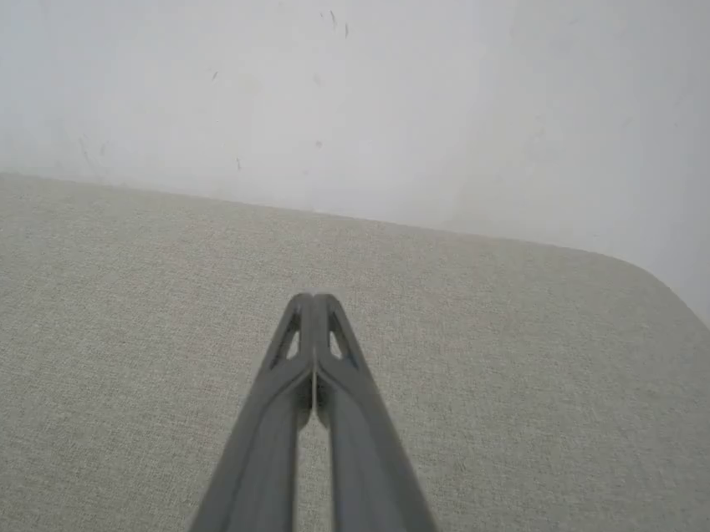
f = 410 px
**how about the spot at <534, 377>, is it farther than 52 centimeters from the camera
Answer yes or no.**
no

**Measured from the camera, is the spot at <566, 438> farther than the spot at <107, 480>? Answer yes or no.**
yes

**Distance between the spot at <158, 211> and the spot at <689, 294> please
I need it in centimetres.**
80.7 centimeters

**whats closer to the camera the spot at <367, 68> or the spot at <158, 211>**
the spot at <158, 211>

